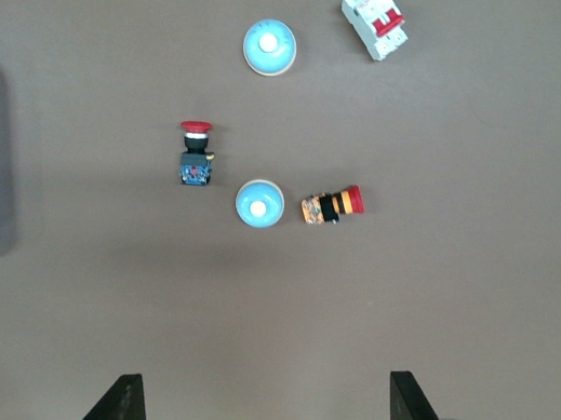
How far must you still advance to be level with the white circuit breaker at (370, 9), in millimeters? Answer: 312
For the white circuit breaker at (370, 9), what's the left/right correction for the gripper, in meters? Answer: right: 0.095
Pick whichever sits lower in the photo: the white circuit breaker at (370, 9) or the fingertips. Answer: the fingertips
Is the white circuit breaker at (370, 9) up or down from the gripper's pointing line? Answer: up
